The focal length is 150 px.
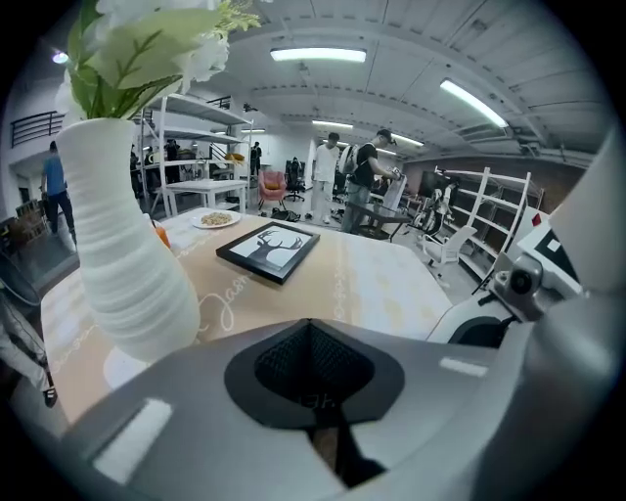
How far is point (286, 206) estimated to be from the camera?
3.69 metres

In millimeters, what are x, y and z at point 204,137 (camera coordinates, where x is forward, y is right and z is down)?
(1757, -1671, -1785)

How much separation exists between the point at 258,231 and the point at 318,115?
5.28 m

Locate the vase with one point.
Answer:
(128, 255)

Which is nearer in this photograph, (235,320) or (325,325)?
(325,325)

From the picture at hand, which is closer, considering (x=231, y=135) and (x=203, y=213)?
(x=203, y=213)

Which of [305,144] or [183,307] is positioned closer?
[183,307]

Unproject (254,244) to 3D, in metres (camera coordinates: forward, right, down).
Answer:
(0.314, -0.118, -0.007)

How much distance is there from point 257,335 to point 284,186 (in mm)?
3496

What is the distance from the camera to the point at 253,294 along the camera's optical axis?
0.674ft

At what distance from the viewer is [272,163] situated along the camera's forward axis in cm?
480.1

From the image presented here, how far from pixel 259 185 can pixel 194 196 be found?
142.6cm

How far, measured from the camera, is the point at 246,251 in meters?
0.28

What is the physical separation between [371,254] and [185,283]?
373mm

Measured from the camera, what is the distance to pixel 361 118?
336.4cm

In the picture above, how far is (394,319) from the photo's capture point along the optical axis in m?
0.19

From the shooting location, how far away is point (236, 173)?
281.4cm

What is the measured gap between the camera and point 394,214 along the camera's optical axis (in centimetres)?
168.3
